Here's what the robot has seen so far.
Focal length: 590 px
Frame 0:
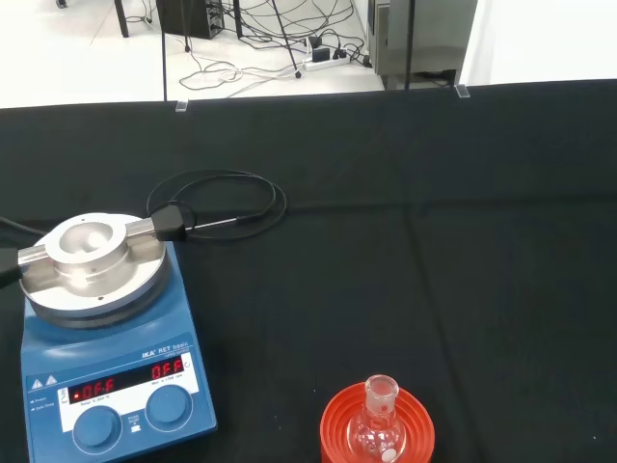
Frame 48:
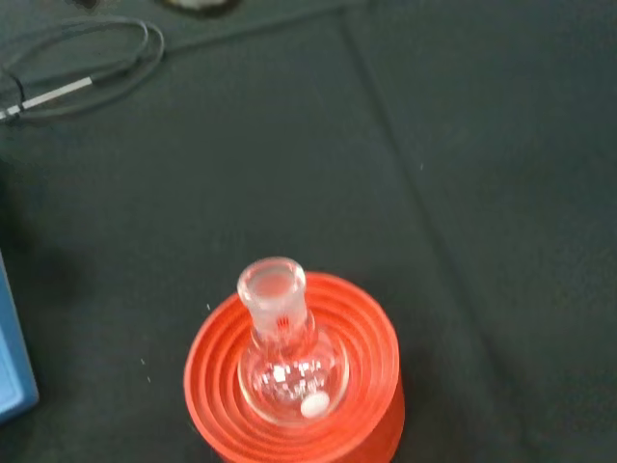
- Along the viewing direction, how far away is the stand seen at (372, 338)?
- The estimated depth of the stand seen at (372, 338) from the camera is 25.6cm.
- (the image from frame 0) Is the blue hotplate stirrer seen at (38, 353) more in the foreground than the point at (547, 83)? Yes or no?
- yes
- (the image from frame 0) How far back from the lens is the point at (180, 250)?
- Relative to the camera, the point at (180, 250) sits at a depth of 74.1cm.
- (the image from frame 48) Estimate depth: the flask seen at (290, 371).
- Measured from the camera, the flask seen at (290, 371) is 24.2cm away.
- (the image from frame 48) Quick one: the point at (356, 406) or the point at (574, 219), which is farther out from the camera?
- Looking at the point at (574, 219) and the point at (356, 406), the one further back is the point at (574, 219).
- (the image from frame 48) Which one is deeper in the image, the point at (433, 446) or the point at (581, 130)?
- In terms of distance to the camera, between the point at (581, 130) and the point at (433, 446) the larger belongs to the point at (581, 130).
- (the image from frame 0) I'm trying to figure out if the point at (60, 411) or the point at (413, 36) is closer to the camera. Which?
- Of the point at (60, 411) and the point at (413, 36), the lower depth value goes to the point at (60, 411).
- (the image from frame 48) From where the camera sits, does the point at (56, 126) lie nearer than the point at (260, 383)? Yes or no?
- no
